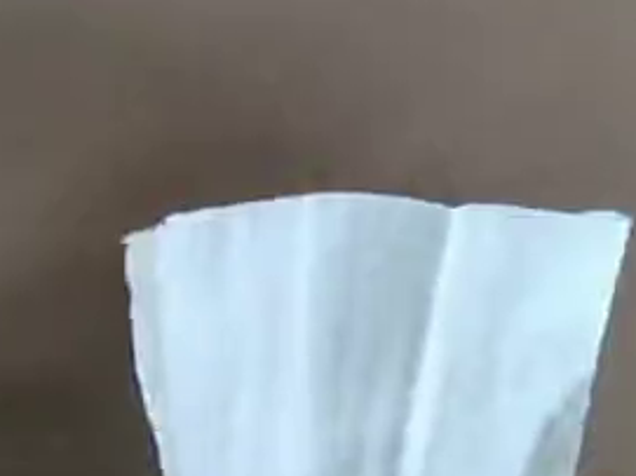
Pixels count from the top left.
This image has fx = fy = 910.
Point (440, 109) — depth (cm)? No need to be exact. approx. 19 cm
Where along the depth axis is point (489, 348), counting from the camera (cm)? No need to be exact. approx. 21 cm
How far away from the viewer does point (299, 87) sit (cm)? No need to be exact. approx. 18 cm
I want to know how far point (97, 57) is from the camera. Report lengths in cm. No need to be exact. approx. 17 cm
Find the distance between point (576, 364) and the camera. Report lengths in cm. No need to be exact. approx. 22 cm
Find out if point (306, 144) is farther than 40 cm from the camera no
Q: distance between point (576, 364) and point (306, 144) (cm)? No need to be exact. approx. 8 cm
Not the pixel distance, the real one: how far is point (97, 57) from point (390, 162) (cm)? No need to be exact. approx. 6 cm
